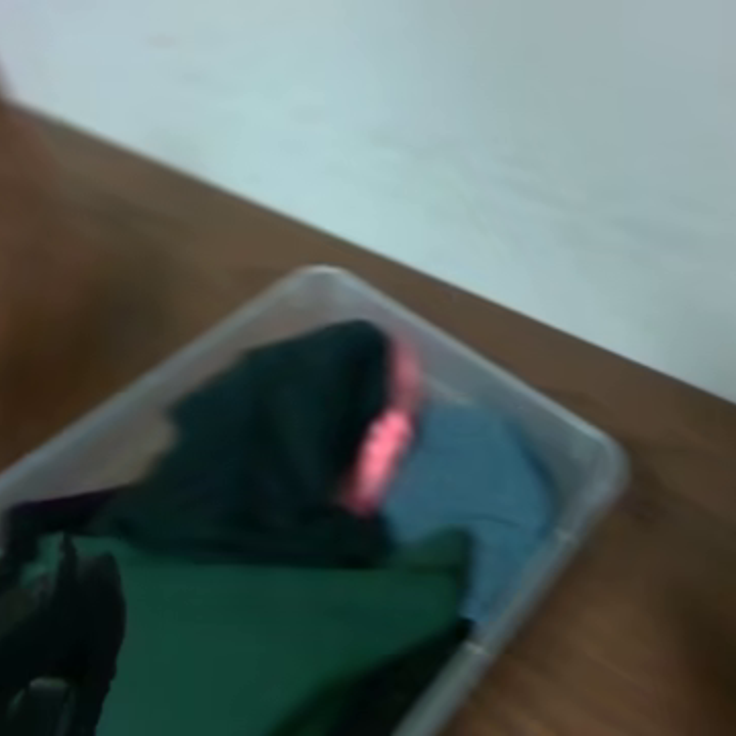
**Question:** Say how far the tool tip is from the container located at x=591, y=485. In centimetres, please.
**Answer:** Right now, the container located at x=591, y=485 is 32.0 centimetres from the gripper tips.

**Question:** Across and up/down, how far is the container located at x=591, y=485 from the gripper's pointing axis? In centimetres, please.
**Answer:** The sideways and vertical offset from the gripper's axis to the container located at x=591, y=485 is 8.4 centimetres right and 16.1 centimetres down.

